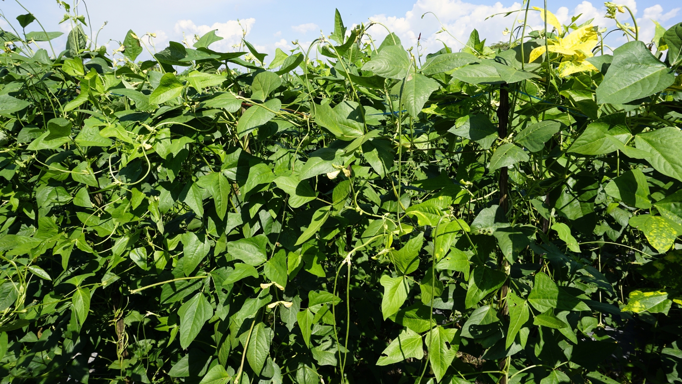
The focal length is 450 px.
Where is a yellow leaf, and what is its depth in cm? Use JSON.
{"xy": [580, 40], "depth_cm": 78.0}
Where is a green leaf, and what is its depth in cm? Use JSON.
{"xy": [633, 75], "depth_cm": 69.0}
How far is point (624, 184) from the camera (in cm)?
73.6
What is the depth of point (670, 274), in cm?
80.4
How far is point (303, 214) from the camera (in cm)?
107.2
